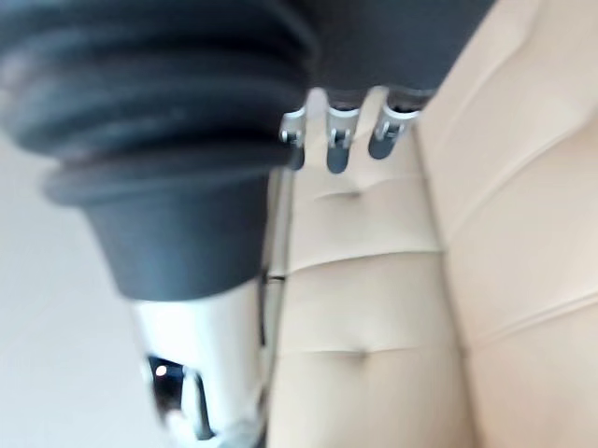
Checking: how far is pixel (x=194, y=309) from my camera right now? Reply in plain English. The distance between the lens and pixel (x=194, y=309) is 6.9 centimetres.
Which sits in front relative to the camera, pixel (x=302, y=24) or pixel (x=241, y=314)? Reply in plain English. Of pixel (x=302, y=24) and pixel (x=241, y=314), the shallower in depth is pixel (x=302, y=24).
What's the distance from my viewpoint to pixel (x=241, y=244)? Reply in plain English. From the lens, pixel (x=241, y=244) is about 6.4 centimetres away.
dist pixel (x=241, y=314) to pixel (x=205, y=291)? Reply in plain English. Measured point to point, pixel (x=241, y=314) and pixel (x=205, y=291) are 1.2 centimetres apart.
Let me check the distance from pixel (x=302, y=24) to pixel (x=149, y=321). Reply in plain English. The straight-line distance between pixel (x=302, y=24) and pixel (x=149, y=321) is 7.2 centimetres.
what is distance between pixel (x=241, y=244) and pixel (x=168, y=375)
Reply in plain English. Measured in 3D, the distance from pixel (x=241, y=244) to pixel (x=168, y=375) is 4.6 centimetres.
